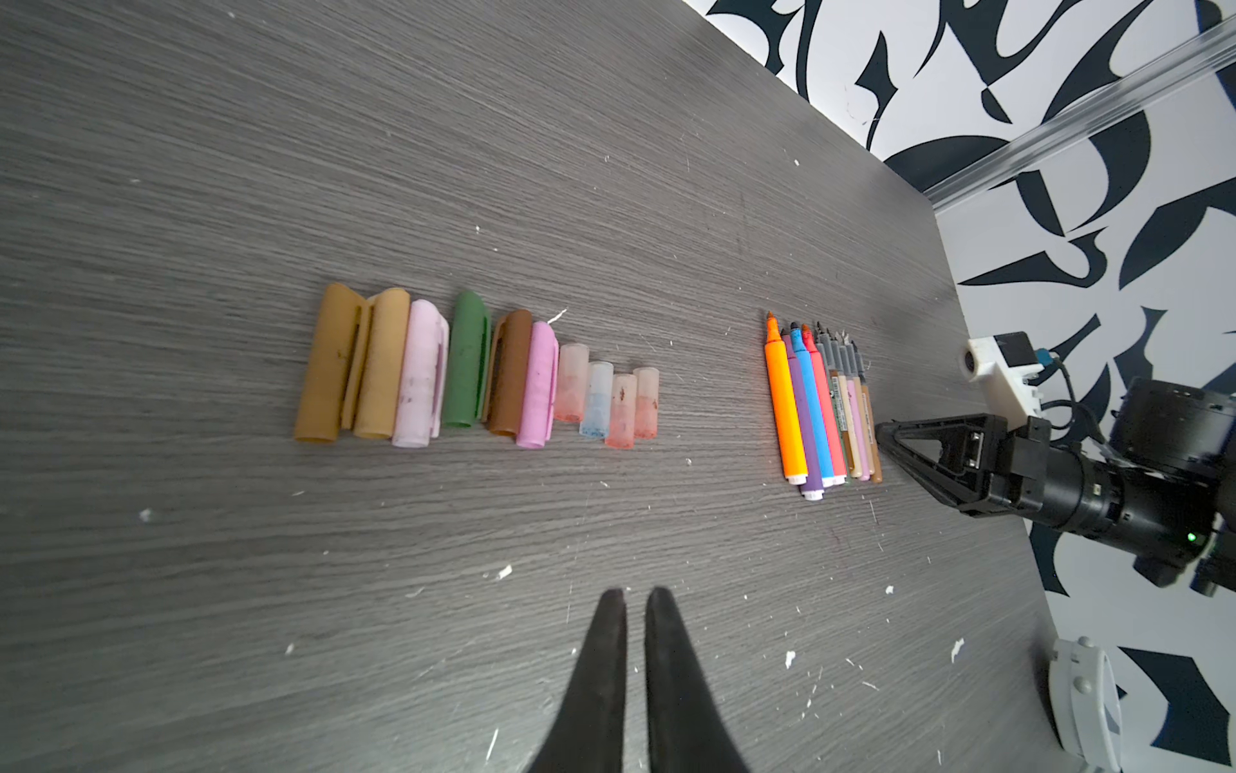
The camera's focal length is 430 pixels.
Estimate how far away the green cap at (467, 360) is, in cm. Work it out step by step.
Physical span ≈ 5.8 cm
Endpoints: (461, 426), (475, 293)
Span in the image = sqrt((475 - 461)^2 + (426 - 293)^2) = 134 px
Distance from the camera = focal length * physical span / span in the image = 430 * 5.8 / 134 = 18.6 cm
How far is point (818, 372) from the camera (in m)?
0.351
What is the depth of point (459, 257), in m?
0.214
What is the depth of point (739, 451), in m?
0.293
